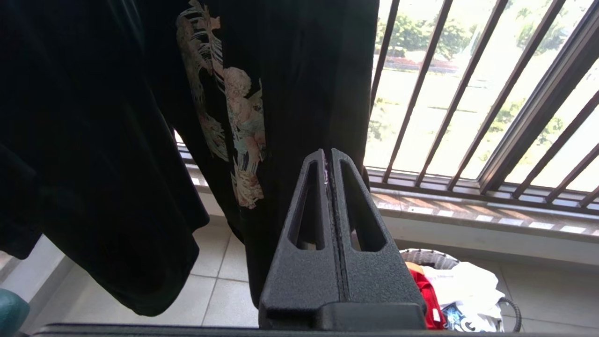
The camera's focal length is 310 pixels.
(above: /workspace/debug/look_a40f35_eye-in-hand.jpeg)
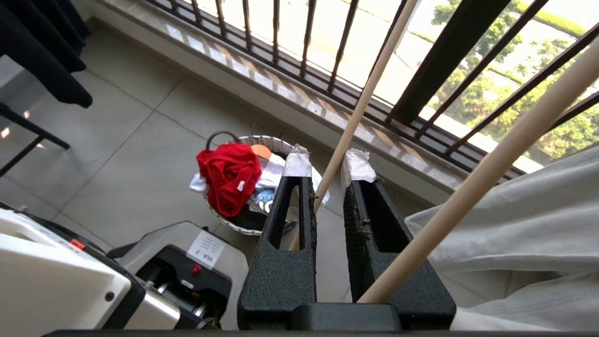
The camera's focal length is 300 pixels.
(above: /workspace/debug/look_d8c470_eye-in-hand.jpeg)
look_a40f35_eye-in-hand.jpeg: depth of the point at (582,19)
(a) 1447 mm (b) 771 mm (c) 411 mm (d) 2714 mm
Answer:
b
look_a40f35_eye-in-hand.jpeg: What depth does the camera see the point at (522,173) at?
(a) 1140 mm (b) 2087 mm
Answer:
a
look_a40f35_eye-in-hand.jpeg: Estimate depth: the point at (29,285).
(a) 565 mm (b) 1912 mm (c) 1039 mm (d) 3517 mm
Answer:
c
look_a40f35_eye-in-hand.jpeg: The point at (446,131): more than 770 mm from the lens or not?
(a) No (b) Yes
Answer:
b
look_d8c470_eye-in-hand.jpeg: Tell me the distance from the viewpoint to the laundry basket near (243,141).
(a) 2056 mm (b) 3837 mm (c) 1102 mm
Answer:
c
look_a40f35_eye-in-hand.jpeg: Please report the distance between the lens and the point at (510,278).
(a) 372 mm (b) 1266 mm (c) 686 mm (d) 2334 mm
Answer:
b
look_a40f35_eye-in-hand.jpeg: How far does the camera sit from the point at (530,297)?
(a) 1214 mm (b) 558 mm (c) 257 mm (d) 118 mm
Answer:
a
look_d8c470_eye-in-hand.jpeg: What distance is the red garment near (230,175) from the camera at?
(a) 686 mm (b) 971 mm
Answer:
b
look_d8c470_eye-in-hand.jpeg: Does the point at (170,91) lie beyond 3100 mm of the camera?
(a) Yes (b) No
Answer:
b
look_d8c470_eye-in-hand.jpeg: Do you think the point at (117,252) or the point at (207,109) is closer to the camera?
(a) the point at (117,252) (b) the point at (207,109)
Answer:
a
